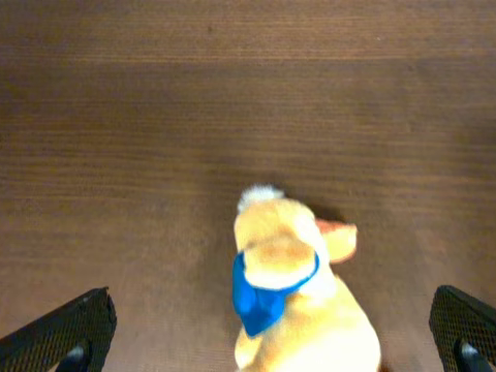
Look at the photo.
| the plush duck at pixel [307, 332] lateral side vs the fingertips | right |
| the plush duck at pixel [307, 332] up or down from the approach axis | down |
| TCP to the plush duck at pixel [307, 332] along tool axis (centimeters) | 3.5 |
